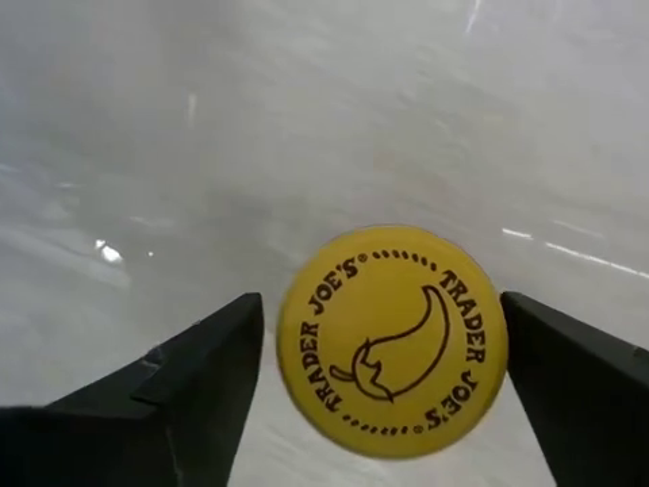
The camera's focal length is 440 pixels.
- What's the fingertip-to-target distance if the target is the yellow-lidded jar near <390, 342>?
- 1.8 cm from the fingertips.
